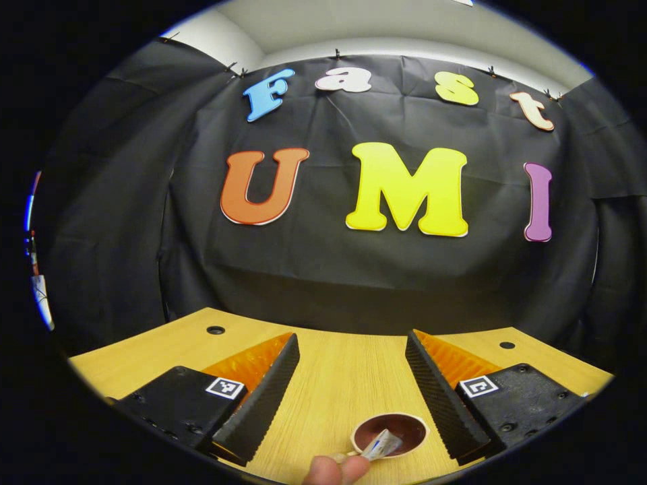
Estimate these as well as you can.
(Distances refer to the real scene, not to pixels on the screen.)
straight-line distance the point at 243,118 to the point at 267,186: 0.390 meters
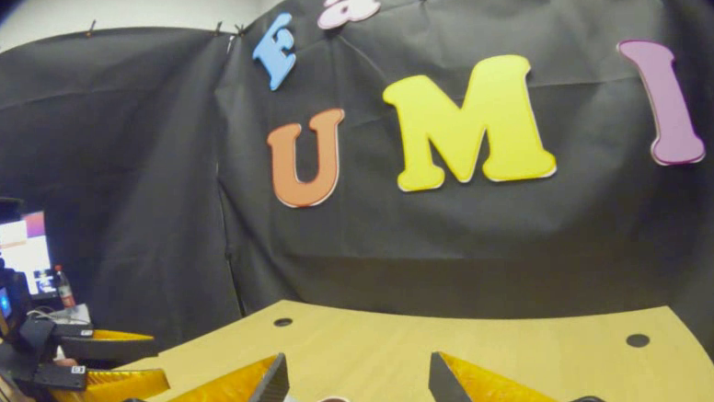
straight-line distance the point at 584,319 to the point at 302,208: 0.834 meters
